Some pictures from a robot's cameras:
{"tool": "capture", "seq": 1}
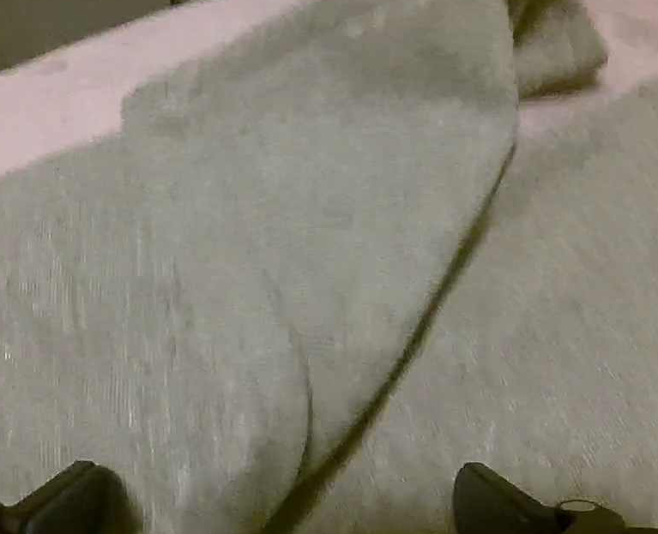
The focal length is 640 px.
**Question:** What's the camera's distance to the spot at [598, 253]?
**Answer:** It's 182 mm away.

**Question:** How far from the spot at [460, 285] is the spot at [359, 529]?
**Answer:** About 76 mm.

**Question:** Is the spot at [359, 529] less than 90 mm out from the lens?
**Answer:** No

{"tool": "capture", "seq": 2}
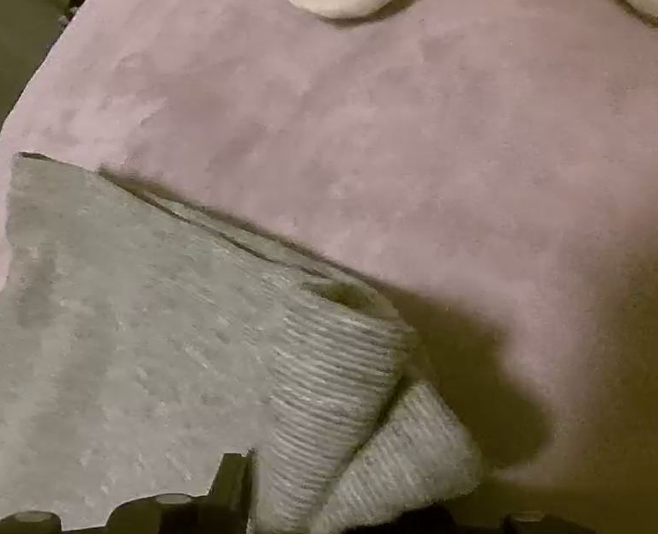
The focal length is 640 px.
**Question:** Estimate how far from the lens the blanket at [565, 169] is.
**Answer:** Close to 158 mm.

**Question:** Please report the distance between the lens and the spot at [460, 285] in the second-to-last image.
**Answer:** The depth is 176 mm.

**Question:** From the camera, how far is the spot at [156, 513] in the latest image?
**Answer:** About 86 mm from the camera.

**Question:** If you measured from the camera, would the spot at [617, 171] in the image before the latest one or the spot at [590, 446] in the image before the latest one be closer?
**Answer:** The spot at [590, 446] in the image before the latest one is closer.

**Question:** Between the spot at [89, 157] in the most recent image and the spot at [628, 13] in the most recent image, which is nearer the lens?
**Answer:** It looks like the spot at [628, 13] in the most recent image is nearer.

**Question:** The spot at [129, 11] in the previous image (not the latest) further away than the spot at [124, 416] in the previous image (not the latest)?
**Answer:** Yes

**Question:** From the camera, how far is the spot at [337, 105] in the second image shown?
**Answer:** Roughly 223 mm.

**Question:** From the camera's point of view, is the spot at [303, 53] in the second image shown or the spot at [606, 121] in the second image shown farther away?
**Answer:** I think the spot at [303, 53] in the second image shown.

